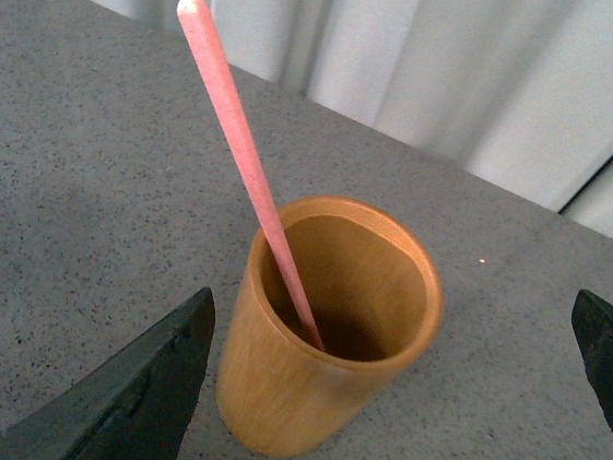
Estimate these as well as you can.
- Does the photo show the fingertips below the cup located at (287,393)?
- no
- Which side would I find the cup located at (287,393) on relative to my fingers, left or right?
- left
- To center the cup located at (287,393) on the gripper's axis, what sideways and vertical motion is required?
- 3.3 centimeters left / 8.0 centimeters down
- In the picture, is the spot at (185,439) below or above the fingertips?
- below
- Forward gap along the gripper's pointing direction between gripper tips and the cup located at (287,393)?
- 3.4 centimeters
